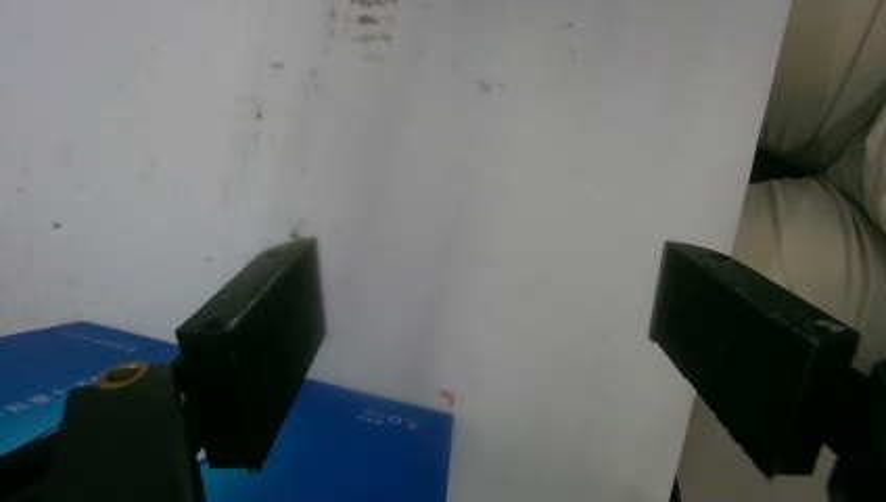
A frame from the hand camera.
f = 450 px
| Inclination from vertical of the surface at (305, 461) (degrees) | 1 deg |
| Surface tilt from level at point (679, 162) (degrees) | 0 deg |
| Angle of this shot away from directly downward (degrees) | 4 deg |
